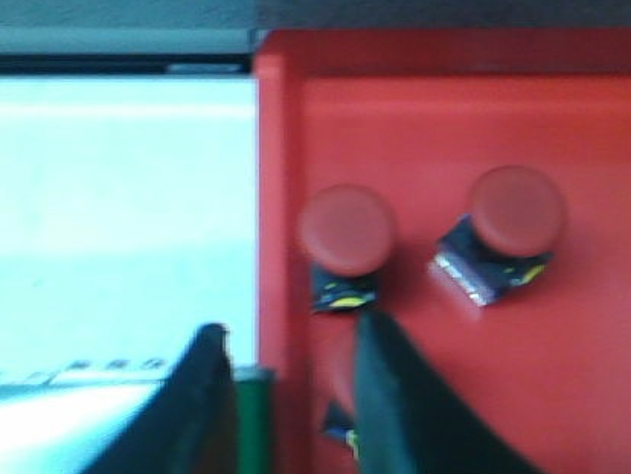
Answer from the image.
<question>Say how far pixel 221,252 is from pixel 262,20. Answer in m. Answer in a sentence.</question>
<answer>The real-world distance between pixel 221,252 and pixel 262,20 is approximately 0.114 meters.</answer>
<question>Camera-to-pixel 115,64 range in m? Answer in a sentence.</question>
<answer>Pixel 115,64 sits 0.402 meters from the camera.</answer>
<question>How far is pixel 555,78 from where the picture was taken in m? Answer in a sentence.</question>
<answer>Looking through the camera, pixel 555,78 is about 0.402 meters away.</answer>
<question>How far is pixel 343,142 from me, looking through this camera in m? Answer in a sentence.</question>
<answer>The depth at pixel 343,142 is 0.388 meters.</answer>
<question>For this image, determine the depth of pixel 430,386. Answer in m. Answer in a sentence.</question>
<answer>The estimated depth of pixel 430,386 from the camera is 0.093 meters.</answer>
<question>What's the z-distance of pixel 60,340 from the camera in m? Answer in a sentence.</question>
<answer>The camera sees pixel 60,340 at a depth of 0.353 meters.</answer>
